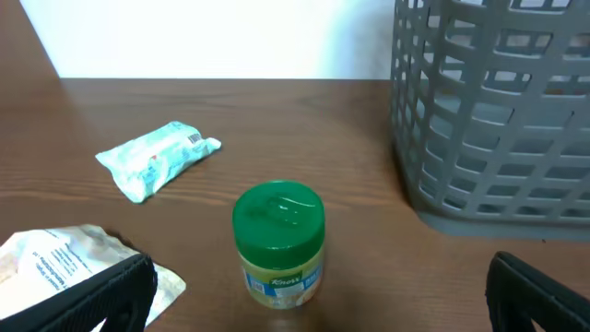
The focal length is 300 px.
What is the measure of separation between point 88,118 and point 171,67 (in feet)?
0.64

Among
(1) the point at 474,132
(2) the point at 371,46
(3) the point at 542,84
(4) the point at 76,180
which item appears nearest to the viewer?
(3) the point at 542,84

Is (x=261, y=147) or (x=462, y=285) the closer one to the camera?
(x=462, y=285)

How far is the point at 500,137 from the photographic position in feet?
0.69

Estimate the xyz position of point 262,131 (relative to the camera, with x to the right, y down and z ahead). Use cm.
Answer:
(-5.3, -5.4, 45.9)

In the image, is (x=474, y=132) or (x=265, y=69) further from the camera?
(x=265, y=69)

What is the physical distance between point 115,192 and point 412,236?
339 millimetres

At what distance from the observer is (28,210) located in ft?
1.09

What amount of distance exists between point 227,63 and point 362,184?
0.40 meters

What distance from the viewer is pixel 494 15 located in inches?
6.52

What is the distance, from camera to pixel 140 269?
0.09 meters

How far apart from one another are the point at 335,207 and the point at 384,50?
0.38m

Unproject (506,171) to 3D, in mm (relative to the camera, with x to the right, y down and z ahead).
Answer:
(165, 3, 234)

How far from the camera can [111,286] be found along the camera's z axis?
7.5cm

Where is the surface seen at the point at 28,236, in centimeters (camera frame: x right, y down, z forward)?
(-20.3, 5.3, 22.4)

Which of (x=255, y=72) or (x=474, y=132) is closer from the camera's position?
(x=474, y=132)

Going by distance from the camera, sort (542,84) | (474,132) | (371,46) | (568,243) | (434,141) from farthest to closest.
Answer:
(371,46) > (568,243) > (434,141) > (474,132) > (542,84)

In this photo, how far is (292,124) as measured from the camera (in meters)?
0.47

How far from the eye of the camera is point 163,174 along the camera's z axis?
1.156 ft

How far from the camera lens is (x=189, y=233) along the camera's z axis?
30.5cm

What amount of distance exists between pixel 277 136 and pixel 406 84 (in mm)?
204

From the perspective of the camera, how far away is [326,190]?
352 mm

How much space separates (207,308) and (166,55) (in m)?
0.53
